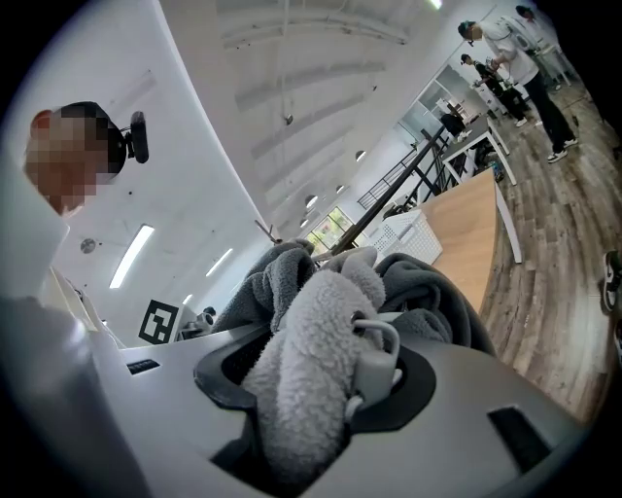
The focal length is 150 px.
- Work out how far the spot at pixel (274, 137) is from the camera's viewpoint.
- 2.95 m.
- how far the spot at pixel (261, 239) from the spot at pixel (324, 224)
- 3.33 m.
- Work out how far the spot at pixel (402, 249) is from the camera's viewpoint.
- 0.49 m.
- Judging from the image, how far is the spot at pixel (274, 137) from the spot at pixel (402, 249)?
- 3.82 m.
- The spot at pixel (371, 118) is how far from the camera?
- 4.31 m.
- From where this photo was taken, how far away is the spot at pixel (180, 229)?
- 2.77 m.
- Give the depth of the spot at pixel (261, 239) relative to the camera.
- 5.75 m.
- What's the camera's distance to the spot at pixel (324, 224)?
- 7.53 m.
